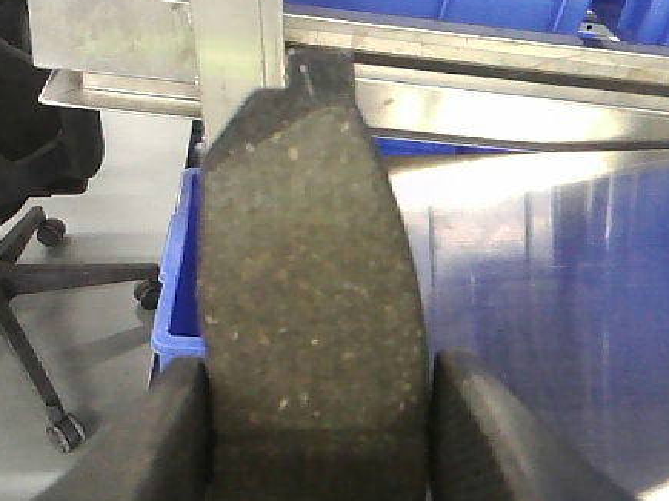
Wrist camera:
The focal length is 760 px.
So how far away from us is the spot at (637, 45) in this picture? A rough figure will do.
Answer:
63 cm
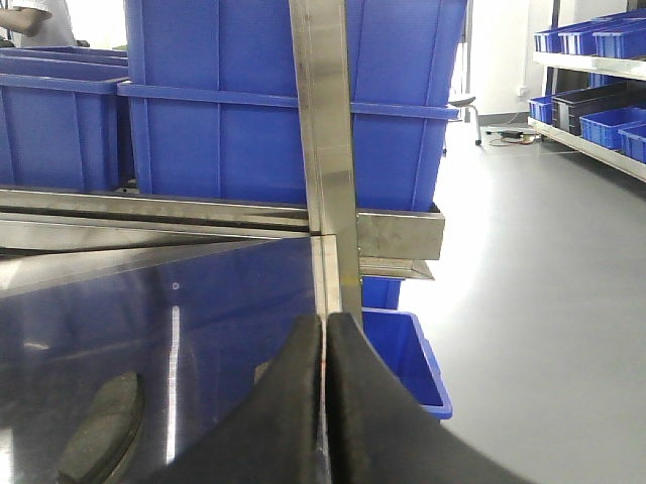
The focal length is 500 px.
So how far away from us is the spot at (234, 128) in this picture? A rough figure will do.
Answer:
71 cm
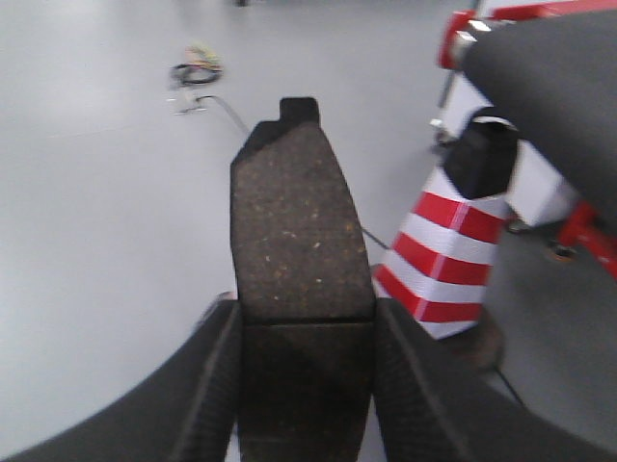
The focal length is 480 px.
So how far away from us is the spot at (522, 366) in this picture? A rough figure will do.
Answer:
124 cm
